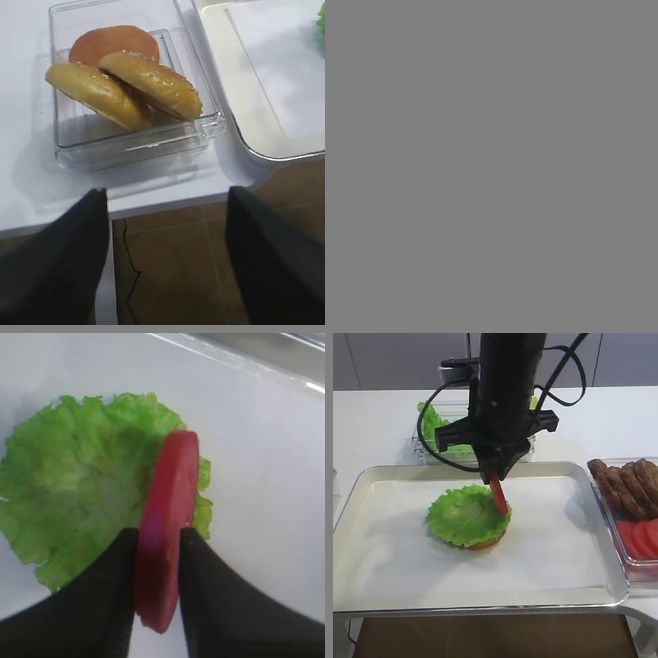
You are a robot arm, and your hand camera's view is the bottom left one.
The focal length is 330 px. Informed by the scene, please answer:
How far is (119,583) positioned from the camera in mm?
81

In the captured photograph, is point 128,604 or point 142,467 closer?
point 128,604

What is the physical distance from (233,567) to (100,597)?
149 millimetres

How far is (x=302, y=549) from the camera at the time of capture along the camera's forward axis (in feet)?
0.67

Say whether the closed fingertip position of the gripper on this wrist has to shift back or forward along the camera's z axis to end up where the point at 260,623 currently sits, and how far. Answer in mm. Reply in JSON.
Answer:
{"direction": "back", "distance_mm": 59}

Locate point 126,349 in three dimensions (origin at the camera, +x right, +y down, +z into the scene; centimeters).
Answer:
(-2.0, -8.1, 18.2)

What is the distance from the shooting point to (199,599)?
0.258 feet

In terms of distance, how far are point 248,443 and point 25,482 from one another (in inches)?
5.14

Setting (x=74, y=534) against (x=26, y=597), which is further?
(x=26, y=597)

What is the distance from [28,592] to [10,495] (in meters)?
0.07

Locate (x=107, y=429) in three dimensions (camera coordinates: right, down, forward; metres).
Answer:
(-0.030, -0.036, 0.181)

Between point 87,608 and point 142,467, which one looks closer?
point 87,608

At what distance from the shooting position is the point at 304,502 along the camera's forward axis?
19.7cm

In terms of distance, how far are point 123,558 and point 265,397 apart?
0.446 ft

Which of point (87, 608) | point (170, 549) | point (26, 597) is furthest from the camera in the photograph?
point (26, 597)

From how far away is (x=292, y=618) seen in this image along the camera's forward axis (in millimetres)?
64

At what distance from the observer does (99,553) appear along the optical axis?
7.55 inches

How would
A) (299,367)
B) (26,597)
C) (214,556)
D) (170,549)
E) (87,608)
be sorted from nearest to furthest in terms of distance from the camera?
(87,608) < (214,556) < (170,549) < (299,367) < (26,597)

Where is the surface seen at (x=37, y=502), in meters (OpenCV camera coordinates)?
(-0.073, 0.004, 0.191)

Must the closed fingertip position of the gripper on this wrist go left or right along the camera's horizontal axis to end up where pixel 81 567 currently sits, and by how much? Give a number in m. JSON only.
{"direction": "left", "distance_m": 0.046}

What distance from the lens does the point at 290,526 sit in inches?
7.90

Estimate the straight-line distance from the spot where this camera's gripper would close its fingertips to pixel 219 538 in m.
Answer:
0.09

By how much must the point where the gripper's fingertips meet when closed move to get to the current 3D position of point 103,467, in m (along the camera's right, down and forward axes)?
(-0.032, -0.045, 0.065)

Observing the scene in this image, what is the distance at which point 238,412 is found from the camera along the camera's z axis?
0.616ft

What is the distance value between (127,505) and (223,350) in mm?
100

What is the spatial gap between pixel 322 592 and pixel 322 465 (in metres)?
0.08

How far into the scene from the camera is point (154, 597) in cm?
11.2
